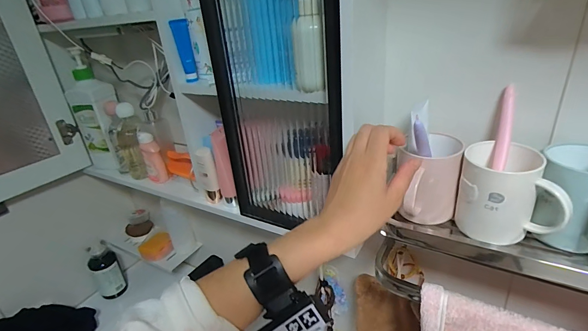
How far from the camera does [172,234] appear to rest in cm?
87.1

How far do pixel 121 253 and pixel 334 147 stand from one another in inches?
33.18

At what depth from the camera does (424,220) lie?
1.415 feet

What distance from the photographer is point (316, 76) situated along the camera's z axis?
40.3 centimetres

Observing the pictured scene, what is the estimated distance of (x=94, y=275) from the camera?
2.953 feet

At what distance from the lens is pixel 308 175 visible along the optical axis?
57.1cm

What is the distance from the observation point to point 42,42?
767 millimetres

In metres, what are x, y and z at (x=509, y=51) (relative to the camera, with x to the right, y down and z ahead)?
(0.254, -0.135, 0.385)

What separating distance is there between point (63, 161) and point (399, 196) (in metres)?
0.788

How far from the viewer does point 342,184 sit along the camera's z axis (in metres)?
0.333

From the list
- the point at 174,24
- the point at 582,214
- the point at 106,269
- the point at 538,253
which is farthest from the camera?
the point at 106,269

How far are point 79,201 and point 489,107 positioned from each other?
1291 mm

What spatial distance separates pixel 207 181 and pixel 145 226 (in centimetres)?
47.4

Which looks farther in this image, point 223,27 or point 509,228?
point 223,27

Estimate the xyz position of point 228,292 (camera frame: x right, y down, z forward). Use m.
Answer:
(-0.060, 0.117, 0.301)

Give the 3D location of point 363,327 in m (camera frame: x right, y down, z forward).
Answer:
(0.128, 0.301, 0.607)

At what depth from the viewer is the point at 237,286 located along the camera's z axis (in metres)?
0.306

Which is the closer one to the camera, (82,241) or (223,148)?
(223,148)

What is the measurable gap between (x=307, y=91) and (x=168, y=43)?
27.7cm

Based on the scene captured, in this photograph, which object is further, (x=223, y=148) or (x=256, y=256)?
(x=223, y=148)

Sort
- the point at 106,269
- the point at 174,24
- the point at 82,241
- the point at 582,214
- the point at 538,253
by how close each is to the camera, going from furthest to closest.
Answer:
the point at 82,241 > the point at 106,269 > the point at 174,24 > the point at 538,253 > the point at 582,214

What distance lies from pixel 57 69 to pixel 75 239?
2.482 feet

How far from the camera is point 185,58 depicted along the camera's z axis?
1.809ft
